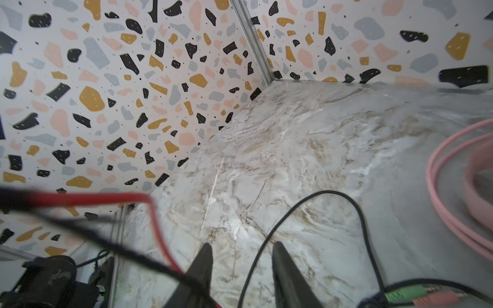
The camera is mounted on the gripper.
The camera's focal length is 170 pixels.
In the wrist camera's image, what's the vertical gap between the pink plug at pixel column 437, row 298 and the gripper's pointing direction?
9.9 cm down
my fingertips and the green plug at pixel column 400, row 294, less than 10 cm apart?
Nope
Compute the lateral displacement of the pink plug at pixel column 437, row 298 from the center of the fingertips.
18.4 cm to the right
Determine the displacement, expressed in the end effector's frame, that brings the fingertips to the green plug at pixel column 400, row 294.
15.9 cm to the right / 10.9 cm down / 3.1 cm forward
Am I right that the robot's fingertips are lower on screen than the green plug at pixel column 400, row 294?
Nope
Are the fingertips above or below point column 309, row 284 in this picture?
Above
